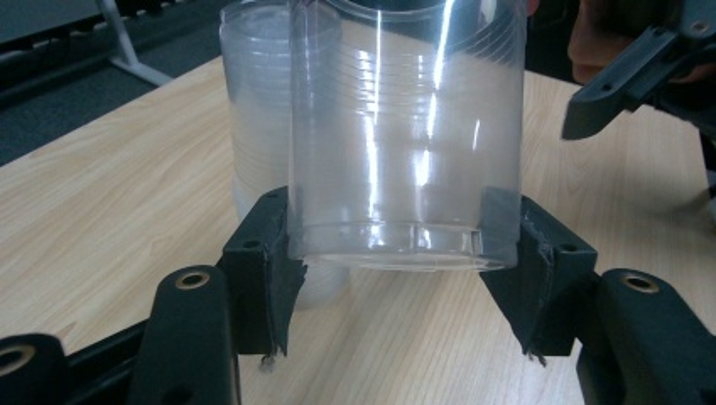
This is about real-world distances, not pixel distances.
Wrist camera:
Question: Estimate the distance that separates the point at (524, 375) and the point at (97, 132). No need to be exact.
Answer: Roughly 18 inches.

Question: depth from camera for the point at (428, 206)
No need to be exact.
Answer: That's 3 inches.

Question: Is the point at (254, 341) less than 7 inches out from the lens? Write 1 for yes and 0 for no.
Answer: 1

